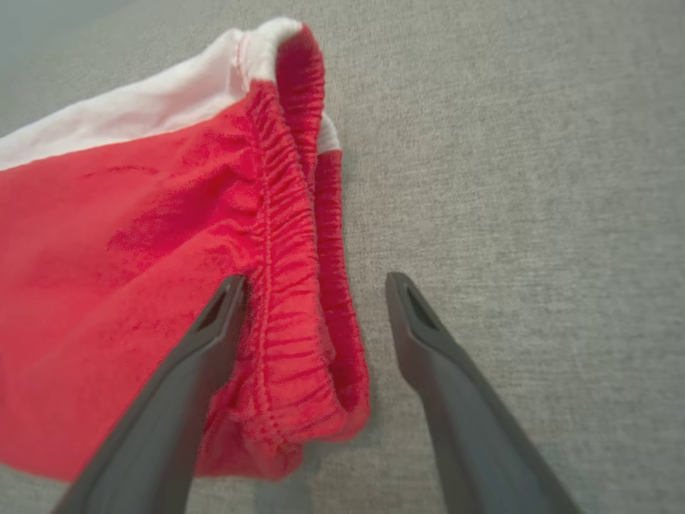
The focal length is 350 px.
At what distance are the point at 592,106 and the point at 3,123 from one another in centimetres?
35.6

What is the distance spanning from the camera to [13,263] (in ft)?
0.459

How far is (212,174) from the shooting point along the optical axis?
4.59 inches

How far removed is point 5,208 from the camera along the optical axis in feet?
0.482

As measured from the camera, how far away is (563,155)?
0.116m

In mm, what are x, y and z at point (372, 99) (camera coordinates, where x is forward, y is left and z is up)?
(143, -12, 63)

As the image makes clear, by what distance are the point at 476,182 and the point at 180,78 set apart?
0.114 m

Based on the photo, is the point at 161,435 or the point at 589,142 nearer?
the point at 161,435

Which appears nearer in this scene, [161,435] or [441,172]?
[161,435]

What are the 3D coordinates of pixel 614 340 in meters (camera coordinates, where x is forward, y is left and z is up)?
(0.095, -0.068, -0.021)

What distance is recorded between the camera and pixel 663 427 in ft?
0.285

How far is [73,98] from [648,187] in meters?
0.298

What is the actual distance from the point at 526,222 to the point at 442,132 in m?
0.043

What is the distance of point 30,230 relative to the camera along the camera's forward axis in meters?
0.142

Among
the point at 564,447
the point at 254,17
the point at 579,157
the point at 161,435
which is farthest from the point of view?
the point at 254,17

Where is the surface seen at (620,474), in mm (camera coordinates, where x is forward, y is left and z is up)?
(85, -64, -50)

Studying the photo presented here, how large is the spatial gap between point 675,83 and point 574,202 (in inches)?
2.22

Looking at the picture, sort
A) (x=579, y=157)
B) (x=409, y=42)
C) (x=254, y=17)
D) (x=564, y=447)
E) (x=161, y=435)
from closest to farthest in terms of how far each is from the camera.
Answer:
(x=161, y=435) → (x=564, y=447) → (x=579, y=157) → (x=409, y=42) → (x=254, y=17)

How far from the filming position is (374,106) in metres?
0.141

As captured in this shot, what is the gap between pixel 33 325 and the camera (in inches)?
5.12

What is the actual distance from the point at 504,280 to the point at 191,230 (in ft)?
0.343

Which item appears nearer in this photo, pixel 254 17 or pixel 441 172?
pixel 441 172

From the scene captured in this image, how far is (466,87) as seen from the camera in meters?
0.135
